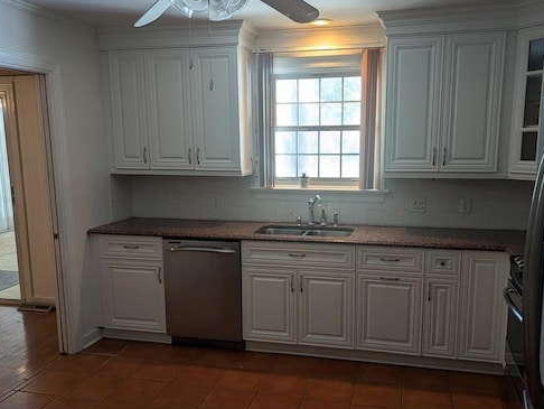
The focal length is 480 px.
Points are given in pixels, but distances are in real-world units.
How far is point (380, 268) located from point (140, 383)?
1.77m

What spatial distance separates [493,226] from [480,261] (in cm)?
64

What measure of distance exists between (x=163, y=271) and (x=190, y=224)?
0.49 meters

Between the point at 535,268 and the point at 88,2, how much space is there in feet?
10.0

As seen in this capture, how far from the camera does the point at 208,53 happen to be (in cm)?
370

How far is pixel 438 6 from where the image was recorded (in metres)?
3.13

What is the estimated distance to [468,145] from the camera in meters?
3.29

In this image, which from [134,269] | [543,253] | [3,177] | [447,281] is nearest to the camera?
[543,253]

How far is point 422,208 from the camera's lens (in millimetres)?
3707

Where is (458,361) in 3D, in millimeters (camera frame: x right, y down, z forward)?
(1286, 1080, 3201)

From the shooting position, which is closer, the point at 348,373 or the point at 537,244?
the point at 537,244

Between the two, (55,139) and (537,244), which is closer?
(537,244)

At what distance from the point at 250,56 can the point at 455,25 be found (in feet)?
5.16

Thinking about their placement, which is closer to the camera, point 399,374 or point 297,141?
point 399,374

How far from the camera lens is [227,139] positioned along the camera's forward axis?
12.3ft

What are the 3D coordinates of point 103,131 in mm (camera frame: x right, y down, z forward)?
(-1346, -580, 3955)

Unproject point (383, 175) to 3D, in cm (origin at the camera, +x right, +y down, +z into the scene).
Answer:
(84, -22, 357)

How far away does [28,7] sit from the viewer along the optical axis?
320 centimetres

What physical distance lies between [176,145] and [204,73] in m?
0.59

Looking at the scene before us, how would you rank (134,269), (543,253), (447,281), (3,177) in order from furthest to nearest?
1. (3,177)
2. (134,269)
3. (447,281)
4. (543,253)

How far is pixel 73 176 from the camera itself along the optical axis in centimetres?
362

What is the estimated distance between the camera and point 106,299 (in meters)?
3.86

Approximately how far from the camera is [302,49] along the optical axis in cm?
386
